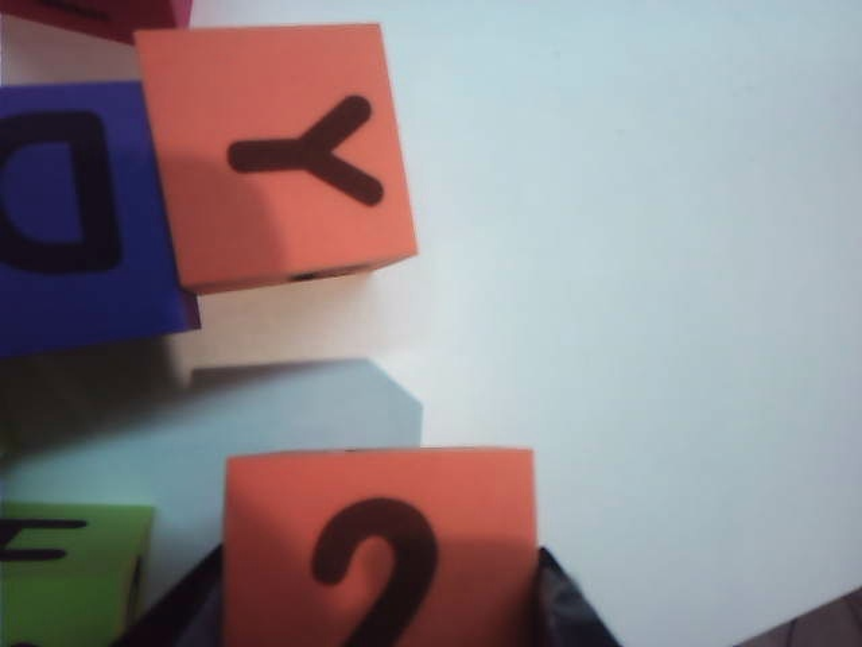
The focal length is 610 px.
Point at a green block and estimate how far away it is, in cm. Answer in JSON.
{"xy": [73, 558], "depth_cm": 12.6}
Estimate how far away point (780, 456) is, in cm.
23.2
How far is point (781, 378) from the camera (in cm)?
23.2
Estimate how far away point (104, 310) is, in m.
0.117
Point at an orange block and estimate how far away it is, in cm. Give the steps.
Pixel: (274, 117)
Edge pixels: (257, 28), (299, 278)
Span in the image = sqrt((299 - 257)^2 + (278 - 28)^2) = 254 px
Real span ≈ 5.1 cm
Depth = focal length * real span / span in the image = 610 * 5.1 / 254 = 12.2 cm
